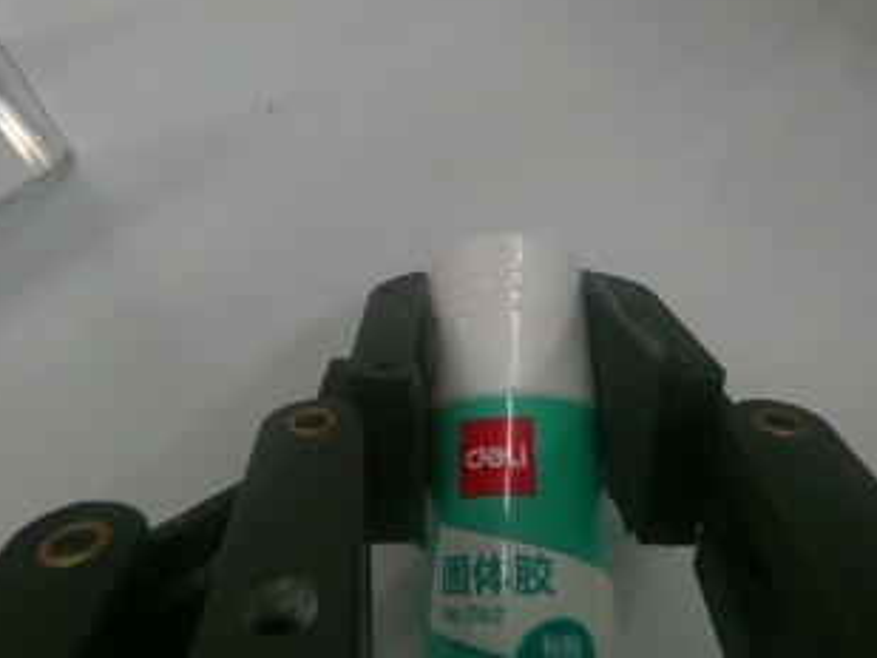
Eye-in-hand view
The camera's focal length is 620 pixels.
1. In this gripper camera view, is the white cap near (512, 338) narrow enough to fit between fingers that open to 4 centimeters?
yep
2. On the screen, to get to the white cap near (512, 338), which vertical direction does the glue stick near (520, 548) need to take?
up
